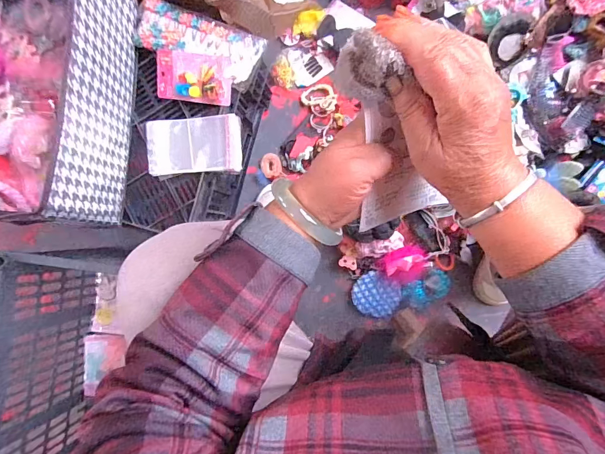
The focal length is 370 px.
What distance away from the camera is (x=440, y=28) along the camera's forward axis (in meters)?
0.241

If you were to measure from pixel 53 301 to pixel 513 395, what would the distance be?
80.9 centimetres

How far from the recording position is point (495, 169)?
235 millimetres

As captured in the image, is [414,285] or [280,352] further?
[414,285]

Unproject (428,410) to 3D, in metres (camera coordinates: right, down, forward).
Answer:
(0.078, 0.113, 0.227)

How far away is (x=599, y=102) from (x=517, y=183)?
2.021ft

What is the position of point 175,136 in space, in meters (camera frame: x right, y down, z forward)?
(-0.224, -0.159, 0.650)

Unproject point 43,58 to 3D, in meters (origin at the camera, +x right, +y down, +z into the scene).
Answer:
(-0.449, -0.291, 0.638)

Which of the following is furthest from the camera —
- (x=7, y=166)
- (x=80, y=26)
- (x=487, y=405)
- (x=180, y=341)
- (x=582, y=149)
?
(x=582, y=149)

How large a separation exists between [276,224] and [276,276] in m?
0.041

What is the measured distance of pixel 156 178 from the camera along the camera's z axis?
66.1 cm

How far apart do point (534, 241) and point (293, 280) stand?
0.566 feet

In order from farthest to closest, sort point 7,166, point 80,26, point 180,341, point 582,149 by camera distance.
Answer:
point 582,149, point 7,166, point 80,26, point 180,341

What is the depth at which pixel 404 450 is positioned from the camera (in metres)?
0.219

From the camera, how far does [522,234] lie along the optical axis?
0.248 metres

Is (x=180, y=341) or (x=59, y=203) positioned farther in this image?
(x=59, y=203)

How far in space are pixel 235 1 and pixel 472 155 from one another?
585 mm

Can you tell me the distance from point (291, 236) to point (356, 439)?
0.470ft

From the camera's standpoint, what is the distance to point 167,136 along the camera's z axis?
653 mm

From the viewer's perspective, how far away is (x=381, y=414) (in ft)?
0.786

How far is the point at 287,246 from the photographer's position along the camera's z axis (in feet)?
0.933

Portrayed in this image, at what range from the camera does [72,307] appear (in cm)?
78.1

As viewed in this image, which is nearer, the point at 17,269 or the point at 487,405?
the point at 487,405
